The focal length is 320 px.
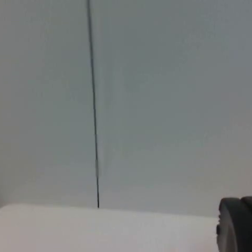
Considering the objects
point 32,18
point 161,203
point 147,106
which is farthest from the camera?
point 161,203

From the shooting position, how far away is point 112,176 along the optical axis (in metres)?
0.61

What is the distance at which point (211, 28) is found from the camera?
1.407 feet

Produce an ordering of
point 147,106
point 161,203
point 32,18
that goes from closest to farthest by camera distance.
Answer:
point 32,18, point 147,106, point 161,203

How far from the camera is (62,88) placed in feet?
1.61

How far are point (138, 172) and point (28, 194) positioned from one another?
236 millimetres

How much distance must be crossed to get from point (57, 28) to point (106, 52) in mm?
73

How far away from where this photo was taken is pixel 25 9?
41.7 cm

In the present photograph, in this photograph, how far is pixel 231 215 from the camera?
0.410 feet

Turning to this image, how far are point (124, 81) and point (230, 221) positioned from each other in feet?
1.23

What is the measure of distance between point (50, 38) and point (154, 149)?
25.2 cm

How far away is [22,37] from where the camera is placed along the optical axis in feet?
1.45

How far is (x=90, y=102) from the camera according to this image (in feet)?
1.66

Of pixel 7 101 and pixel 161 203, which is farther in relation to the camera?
pixel 161 203

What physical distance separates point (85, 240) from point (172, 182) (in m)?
0.20

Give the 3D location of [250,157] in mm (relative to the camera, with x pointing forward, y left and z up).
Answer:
(565, -213, -55)

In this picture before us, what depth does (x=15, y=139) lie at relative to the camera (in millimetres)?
558

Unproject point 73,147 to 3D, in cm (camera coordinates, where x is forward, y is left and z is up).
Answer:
(56.5, 9.3, -3.9)

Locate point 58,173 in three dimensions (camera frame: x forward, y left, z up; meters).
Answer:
(0.610, 0.129, -0.092)

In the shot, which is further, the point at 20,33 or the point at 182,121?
the point at 182,121

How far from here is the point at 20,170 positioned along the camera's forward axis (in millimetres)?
608

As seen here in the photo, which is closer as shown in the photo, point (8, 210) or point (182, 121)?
point (182, 121)

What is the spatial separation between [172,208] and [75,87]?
1.092 ft
